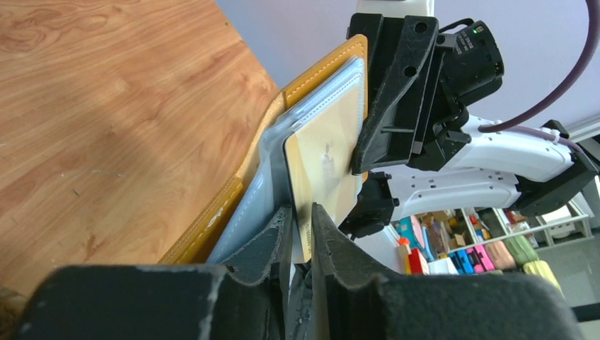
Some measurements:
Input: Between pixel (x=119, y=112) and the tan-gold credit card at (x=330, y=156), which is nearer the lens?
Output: the tan-gold credit card at (x=330, y=156)
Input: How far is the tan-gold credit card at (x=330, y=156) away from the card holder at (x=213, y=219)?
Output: 0.068 m
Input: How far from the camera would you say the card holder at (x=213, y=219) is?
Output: 0.101 m
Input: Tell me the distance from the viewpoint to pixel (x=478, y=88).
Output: 0.289 m
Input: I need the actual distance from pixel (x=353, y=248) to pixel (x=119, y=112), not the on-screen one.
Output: 0.314 m
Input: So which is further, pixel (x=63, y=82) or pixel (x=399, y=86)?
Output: pixel (x=63, y=82)
